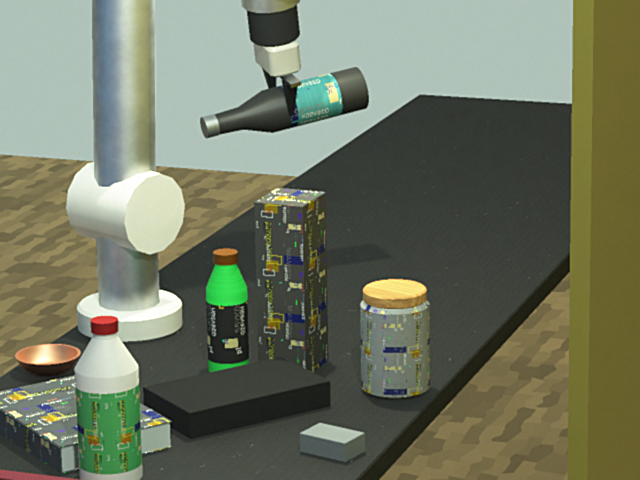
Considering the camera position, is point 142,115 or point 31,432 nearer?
point 31,432

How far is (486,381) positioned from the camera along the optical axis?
5727mm

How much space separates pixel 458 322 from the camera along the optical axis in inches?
123.74

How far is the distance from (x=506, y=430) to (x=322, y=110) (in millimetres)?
2253

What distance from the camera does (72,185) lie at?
3.098 metres

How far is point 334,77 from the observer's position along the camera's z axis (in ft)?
10.779

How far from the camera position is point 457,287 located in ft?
10.806

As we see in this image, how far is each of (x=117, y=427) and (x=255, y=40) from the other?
793 millimetres

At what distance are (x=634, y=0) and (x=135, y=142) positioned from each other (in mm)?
844

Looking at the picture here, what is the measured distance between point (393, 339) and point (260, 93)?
56.3 cm

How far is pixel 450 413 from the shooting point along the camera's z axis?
551.7 cm

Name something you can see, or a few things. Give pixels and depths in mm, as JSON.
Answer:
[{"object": "bowl", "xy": [48, 359], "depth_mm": 3003}, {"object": "bottle", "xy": [108, 407], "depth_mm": 2579}]

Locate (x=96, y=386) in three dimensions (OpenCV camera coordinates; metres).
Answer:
(-0.239, 0.157, 2.573)

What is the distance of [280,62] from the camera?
3212 mm

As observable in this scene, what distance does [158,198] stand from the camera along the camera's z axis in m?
3.062

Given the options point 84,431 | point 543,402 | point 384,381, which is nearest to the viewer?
point 84,431

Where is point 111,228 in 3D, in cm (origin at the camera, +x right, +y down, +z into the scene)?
(-26.5, -1.5, 305.2)

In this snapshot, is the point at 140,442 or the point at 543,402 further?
the point at 543,402
